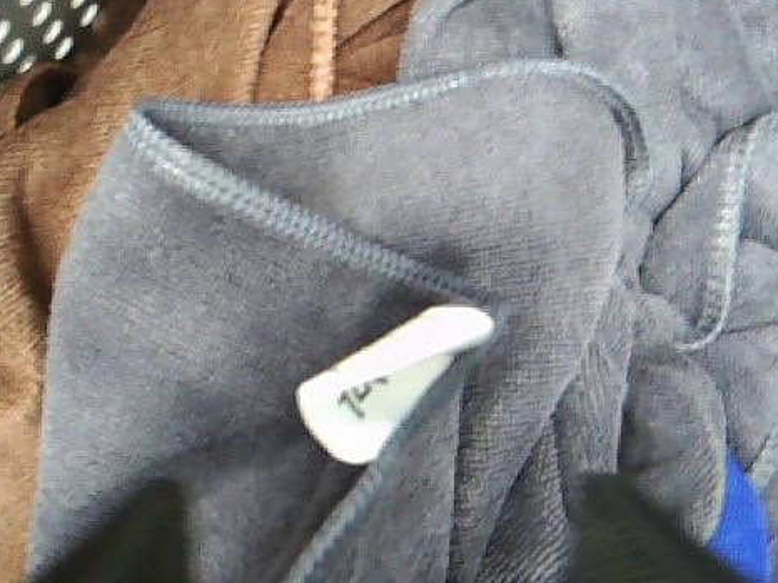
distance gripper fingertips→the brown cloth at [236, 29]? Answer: Approximately 11.0 centimetres.
